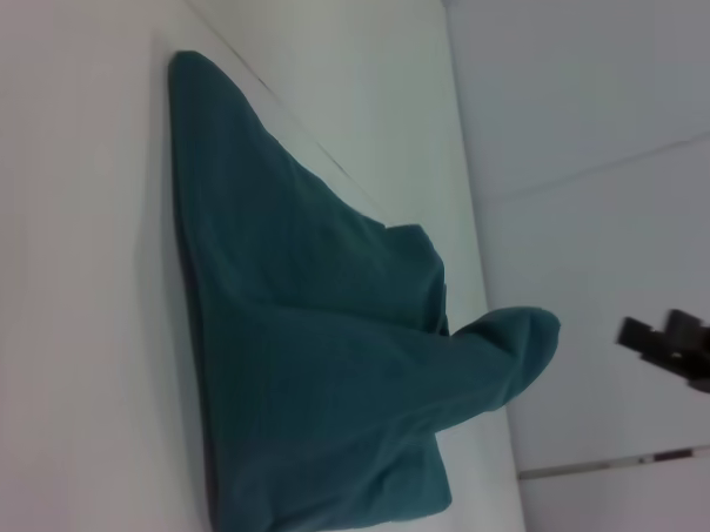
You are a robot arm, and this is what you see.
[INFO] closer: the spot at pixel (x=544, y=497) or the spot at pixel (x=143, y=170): the spot at pixel (x=143, y=170)
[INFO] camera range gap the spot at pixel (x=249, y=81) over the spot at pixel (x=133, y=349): 163 millimeters
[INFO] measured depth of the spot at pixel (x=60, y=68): 290 millimeters
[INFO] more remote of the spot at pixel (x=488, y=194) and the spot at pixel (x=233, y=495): the spot at pixel (x=488, y=194)
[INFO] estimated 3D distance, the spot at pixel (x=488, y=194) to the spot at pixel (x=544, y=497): 415 millimeters
